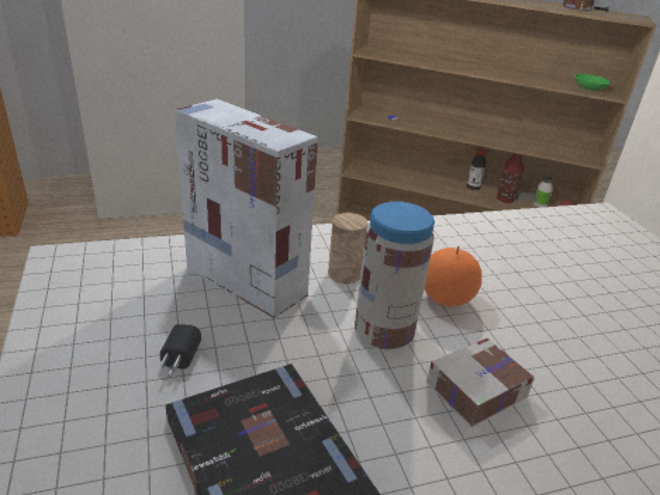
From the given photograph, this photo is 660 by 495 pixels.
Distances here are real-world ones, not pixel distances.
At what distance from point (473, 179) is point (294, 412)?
5.404 feet

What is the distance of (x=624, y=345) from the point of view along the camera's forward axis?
658mm

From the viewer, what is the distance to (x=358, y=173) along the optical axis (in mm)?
2078

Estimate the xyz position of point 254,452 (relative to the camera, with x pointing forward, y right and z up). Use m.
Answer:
(0.475, -0.064, -0.173)

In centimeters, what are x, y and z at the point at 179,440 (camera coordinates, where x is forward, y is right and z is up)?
(48.2, -12.8, -16.5)

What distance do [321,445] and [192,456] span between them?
10.8 centimetres

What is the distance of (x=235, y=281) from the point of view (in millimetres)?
675

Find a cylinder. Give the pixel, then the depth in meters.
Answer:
[346, 248], 0.696 meters

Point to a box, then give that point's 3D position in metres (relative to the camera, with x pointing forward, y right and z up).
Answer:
(246, 203), at (0.605, -0.088, 0.047)

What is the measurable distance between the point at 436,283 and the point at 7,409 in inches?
17.93

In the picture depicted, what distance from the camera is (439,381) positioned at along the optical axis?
1.846ft

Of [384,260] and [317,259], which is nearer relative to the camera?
[384,260]

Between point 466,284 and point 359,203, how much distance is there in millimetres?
1654

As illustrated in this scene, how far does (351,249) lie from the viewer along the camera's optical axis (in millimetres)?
697

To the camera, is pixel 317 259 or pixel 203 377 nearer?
pixel 203 377

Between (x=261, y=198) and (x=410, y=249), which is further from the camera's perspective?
(x=261, y=198)

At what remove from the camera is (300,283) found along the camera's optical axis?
0.671 m

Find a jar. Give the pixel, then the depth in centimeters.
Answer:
(393, 273), 56.4 centimeters

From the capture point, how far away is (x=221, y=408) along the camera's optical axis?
513mm

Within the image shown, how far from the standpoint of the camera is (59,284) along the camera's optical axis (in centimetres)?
68.2
